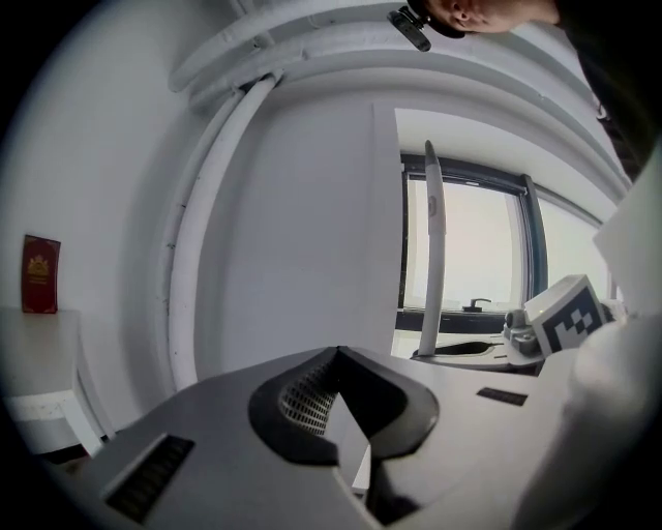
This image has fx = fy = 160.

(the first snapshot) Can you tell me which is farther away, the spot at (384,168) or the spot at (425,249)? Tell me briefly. the spot at (425,249)
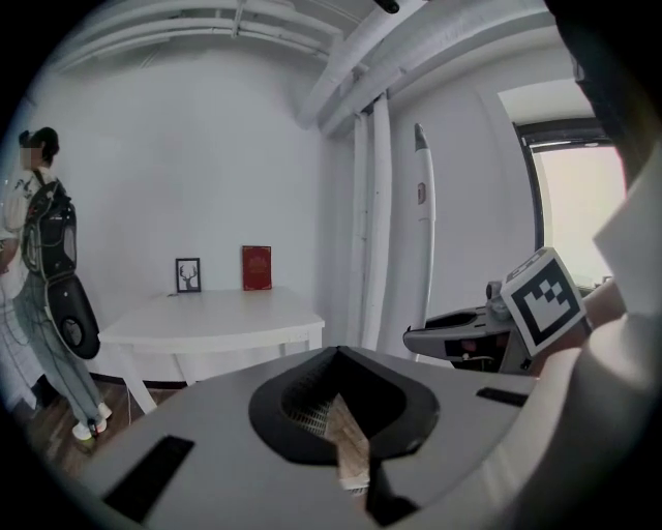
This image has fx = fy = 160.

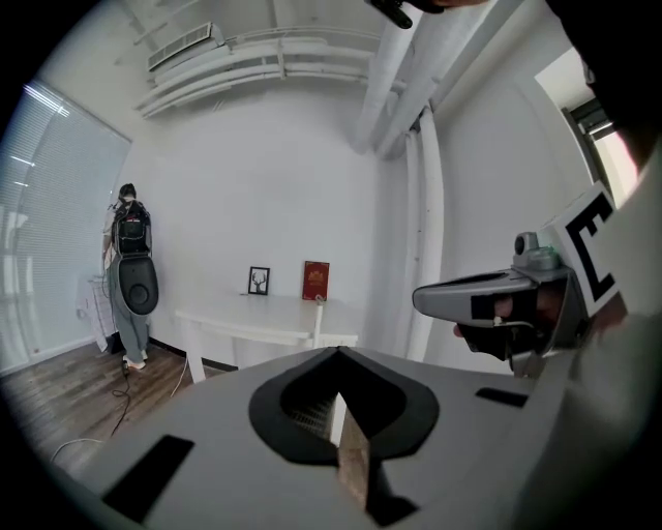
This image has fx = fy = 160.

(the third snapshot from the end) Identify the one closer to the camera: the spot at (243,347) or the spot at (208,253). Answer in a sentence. The nearer one is the spot at (243,347).
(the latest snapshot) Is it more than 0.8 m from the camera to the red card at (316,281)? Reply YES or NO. YES
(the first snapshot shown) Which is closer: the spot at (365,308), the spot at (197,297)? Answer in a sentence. The spot at (365,308) sits closer.
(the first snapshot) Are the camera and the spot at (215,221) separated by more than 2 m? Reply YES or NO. NO
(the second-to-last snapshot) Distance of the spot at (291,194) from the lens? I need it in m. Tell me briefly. 1.003 m, roughly.
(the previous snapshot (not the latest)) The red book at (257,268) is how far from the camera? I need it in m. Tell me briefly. Depth: 0.912 m.
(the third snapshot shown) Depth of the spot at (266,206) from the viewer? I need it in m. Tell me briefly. 1.106 m from the camera.
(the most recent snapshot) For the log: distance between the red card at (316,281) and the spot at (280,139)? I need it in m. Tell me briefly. Around 1.263 m.
